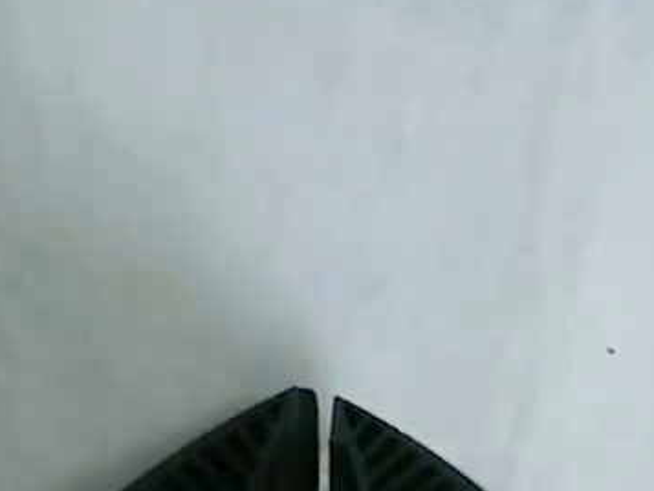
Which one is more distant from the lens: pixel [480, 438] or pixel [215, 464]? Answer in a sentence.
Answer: That's pixel [480, 438].
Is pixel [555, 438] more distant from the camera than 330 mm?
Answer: No.
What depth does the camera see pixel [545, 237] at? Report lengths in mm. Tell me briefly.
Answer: 131 mm from the camera.
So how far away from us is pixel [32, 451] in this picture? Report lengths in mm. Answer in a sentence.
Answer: It's 119 mm away.
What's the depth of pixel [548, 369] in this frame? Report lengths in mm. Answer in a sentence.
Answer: It's 131 mm away.
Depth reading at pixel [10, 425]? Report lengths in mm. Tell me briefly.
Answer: Looks like 119 mm.
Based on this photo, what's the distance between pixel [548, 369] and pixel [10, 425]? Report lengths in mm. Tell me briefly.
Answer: About 82 mm, straight-line.
